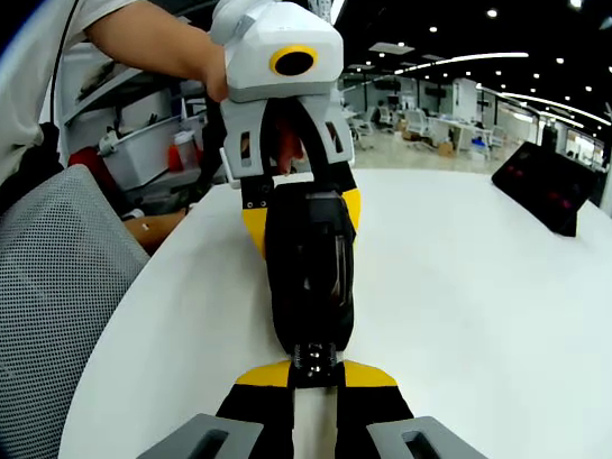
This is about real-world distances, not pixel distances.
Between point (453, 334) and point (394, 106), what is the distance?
6.080m

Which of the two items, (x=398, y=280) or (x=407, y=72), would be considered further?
(x=407, y=72)

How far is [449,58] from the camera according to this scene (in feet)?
11.735

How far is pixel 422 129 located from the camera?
12.917 ft

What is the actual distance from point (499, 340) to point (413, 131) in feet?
16.070

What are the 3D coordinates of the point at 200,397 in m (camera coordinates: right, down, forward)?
(-0.064, 0.098, 0.105)

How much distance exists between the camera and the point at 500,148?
3.525m

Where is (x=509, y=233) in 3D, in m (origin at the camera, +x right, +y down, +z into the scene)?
(0.252, 0.001, 0.217)

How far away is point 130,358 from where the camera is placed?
0.410ft

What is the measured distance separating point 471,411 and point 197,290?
0.751ft

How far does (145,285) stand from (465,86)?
20.650 ft

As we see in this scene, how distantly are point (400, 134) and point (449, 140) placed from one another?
4.059 feet

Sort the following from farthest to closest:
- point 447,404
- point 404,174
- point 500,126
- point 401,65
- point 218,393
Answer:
1. point 401,65
2. point 500,126
3. point 404,174
4. point 218,393
5. point 447,404

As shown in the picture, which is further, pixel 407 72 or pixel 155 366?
pixel 407 72

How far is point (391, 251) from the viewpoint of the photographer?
0.218 metres

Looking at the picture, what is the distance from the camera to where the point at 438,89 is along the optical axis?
4.412 m

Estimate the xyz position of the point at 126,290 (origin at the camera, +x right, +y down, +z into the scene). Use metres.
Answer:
(-0.211, 0.066, 0.213)

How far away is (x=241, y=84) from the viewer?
124mm

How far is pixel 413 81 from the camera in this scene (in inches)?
180.37

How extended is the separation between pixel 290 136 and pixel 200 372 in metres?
0.189

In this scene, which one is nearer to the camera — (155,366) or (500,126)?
(155,366)

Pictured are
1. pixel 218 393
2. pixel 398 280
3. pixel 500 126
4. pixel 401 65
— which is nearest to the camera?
pixel 218 393

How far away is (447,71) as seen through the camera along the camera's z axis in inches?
158.68
